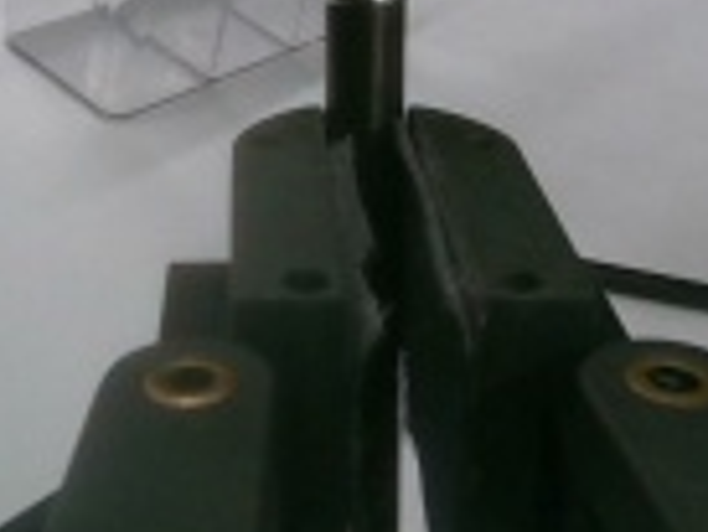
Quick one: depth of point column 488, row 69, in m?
0.416 m
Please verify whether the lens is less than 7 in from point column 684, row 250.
no
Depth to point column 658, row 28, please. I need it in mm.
478 mm
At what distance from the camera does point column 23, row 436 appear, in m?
0.243 m
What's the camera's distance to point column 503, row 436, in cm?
7.3 cm
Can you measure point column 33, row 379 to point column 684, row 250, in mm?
204 mm
